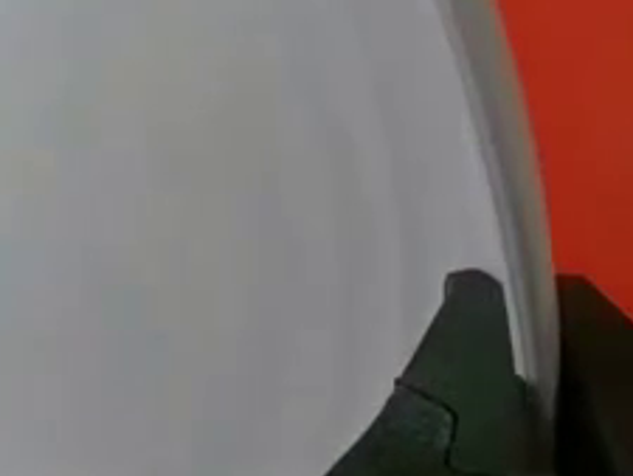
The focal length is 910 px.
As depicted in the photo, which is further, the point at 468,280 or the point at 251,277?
the point at 251,277

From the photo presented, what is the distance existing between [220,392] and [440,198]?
5.7 cm

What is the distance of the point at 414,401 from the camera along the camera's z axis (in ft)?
0.245

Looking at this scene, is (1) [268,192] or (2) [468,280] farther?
(1) [268,192]

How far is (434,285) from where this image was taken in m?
0.111

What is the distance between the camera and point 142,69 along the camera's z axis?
0.454 feet

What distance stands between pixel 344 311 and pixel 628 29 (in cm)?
23.7

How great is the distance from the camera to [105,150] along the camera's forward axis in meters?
0.148

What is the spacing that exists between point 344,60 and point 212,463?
0.072 m

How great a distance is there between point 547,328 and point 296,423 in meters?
0.066

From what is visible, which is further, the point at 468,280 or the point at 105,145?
the point at 105,145

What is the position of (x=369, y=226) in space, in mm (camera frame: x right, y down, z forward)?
(7, -2, 119)

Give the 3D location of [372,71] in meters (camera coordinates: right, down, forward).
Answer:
(0.007, -0.020, 0.110)

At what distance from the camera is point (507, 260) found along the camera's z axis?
79mm

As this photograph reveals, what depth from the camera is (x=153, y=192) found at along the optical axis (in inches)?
5.68

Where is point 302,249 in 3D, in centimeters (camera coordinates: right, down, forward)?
(-0.1, 0.1, 13.0)

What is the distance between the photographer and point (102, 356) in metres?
0.161

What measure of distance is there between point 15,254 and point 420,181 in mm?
85

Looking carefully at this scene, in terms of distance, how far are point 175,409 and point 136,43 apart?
5.8 centimetres

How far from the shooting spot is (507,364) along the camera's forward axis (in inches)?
3.15

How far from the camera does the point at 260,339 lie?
0.139 meters
